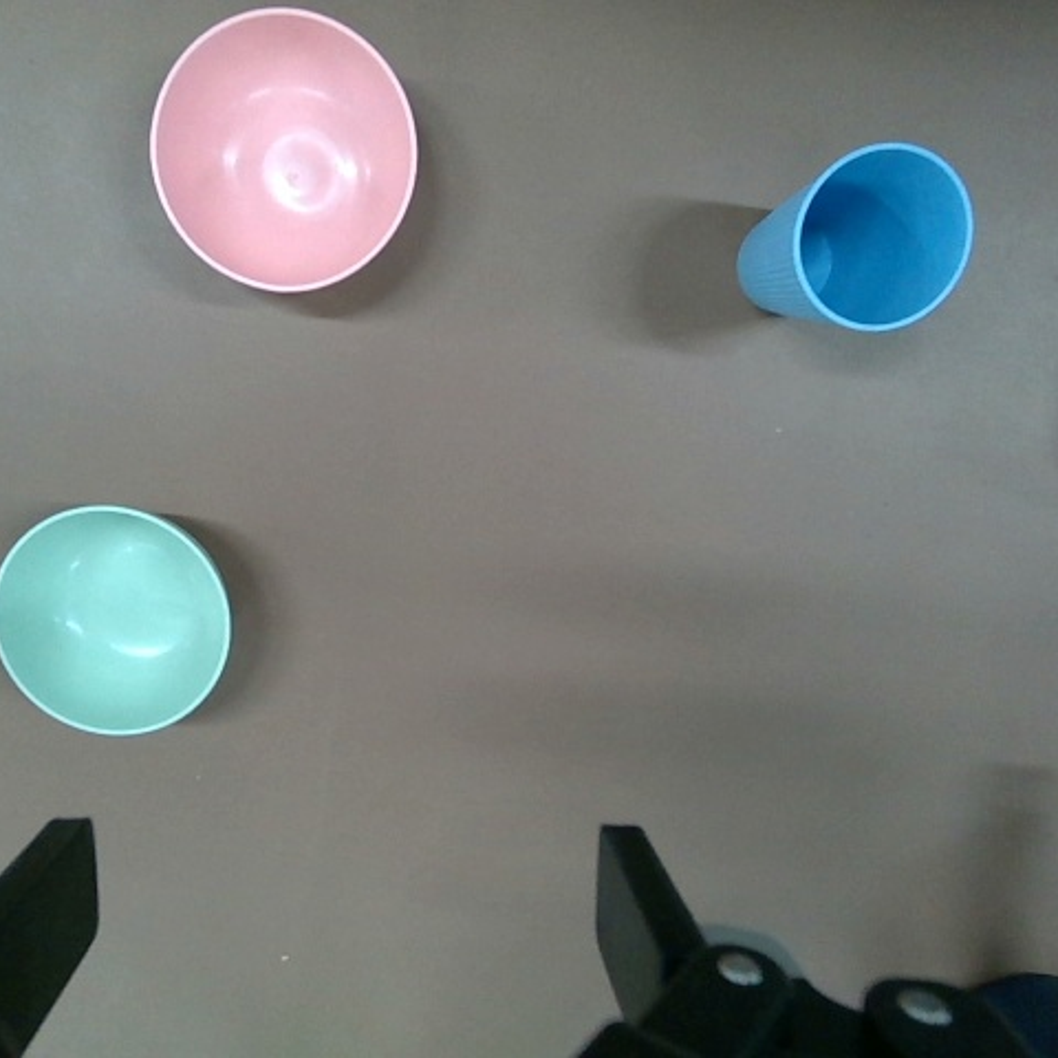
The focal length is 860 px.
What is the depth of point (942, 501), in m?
0.522
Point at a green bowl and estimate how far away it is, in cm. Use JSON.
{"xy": [109, 607], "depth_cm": 52.6}
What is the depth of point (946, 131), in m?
0.481
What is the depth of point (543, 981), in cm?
58.5
